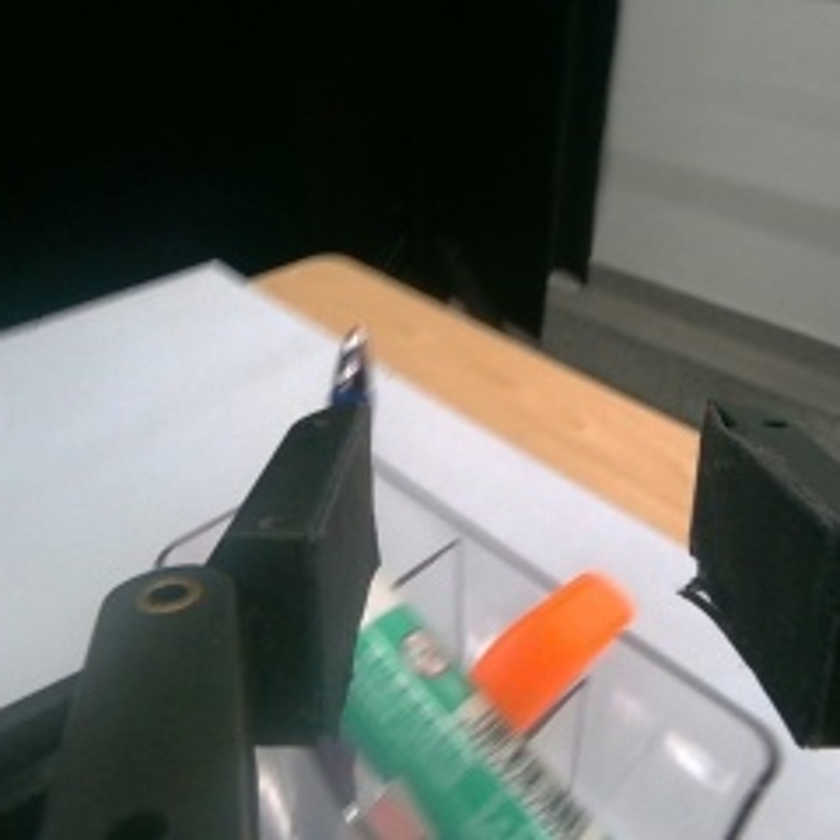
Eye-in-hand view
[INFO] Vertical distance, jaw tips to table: 160mm.
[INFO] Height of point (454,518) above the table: 0mm.
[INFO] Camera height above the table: 231mm.
